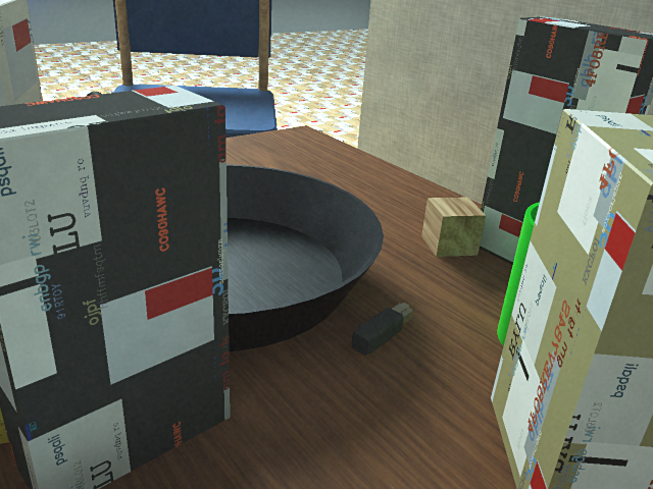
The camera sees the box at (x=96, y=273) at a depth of 23.4 cm.
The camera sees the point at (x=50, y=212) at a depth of 21.2 cm.
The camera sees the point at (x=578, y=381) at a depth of 23.4 cm.
